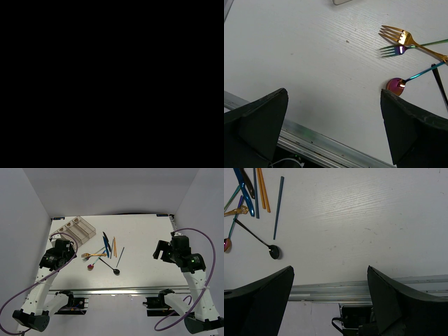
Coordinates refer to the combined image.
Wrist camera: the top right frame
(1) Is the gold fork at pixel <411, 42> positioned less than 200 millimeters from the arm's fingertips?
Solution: nope
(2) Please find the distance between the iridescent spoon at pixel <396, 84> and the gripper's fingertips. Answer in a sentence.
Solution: The distance separating the iridescent spoon at pixel <396, 84> from the fingertips is 23.0 centimeters.
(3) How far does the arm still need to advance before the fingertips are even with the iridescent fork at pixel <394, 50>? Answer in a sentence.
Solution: The iridescent fork at pixel <394, 50> lies ahead of the gripper tips, along the gripper axis, by 18.2 centimeters.
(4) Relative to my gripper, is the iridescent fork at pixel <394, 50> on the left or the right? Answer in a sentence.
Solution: Relative to the end effector, the iridescent fork at pixel <394, 50> falls on the right.
